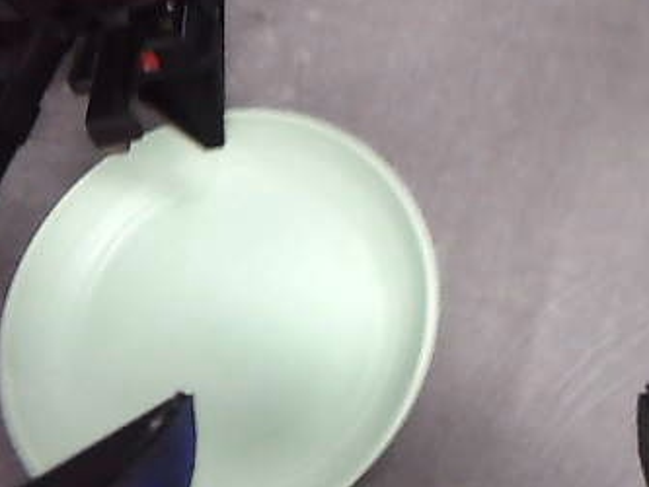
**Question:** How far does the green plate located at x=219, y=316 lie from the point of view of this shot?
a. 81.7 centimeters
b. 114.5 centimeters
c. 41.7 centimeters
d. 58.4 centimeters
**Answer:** c

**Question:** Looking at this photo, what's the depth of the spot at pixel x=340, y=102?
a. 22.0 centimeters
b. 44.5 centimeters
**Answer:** b

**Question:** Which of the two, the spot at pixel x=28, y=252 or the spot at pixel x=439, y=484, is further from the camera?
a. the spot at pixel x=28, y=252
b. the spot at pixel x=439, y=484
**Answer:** a

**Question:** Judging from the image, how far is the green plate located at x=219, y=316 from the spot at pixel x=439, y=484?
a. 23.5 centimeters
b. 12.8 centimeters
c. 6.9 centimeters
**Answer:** b

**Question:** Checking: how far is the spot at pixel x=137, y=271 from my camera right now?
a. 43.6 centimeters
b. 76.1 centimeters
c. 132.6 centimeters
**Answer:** a

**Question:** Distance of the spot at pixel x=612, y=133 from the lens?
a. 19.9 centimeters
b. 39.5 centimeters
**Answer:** b

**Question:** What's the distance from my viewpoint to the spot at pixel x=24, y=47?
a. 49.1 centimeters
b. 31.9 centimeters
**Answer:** a

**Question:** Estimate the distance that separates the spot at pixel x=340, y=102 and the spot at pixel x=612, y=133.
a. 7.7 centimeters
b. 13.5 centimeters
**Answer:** b

